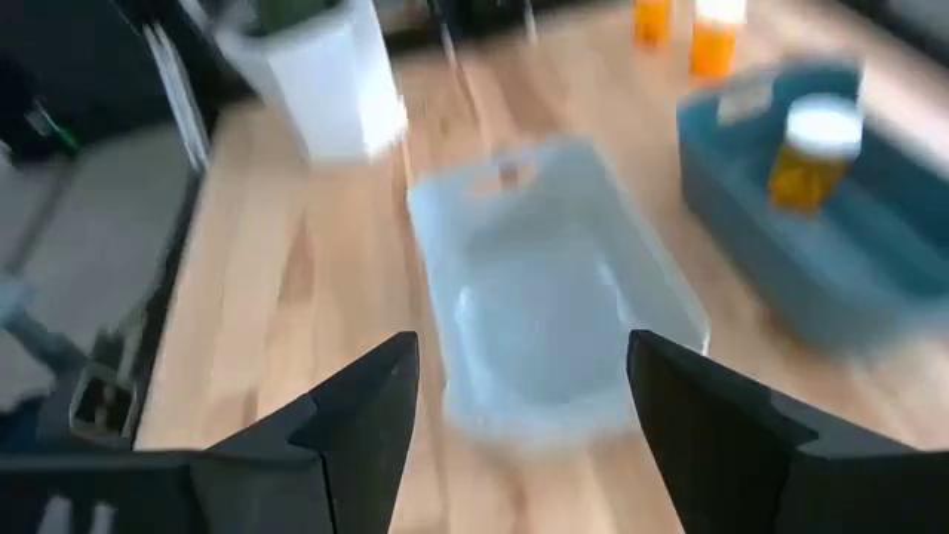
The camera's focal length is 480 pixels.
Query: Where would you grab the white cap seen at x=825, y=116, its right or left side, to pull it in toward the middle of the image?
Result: Left
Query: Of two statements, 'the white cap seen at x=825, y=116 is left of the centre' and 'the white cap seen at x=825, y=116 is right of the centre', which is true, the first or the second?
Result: The second
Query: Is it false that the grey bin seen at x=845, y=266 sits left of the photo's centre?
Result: Yes
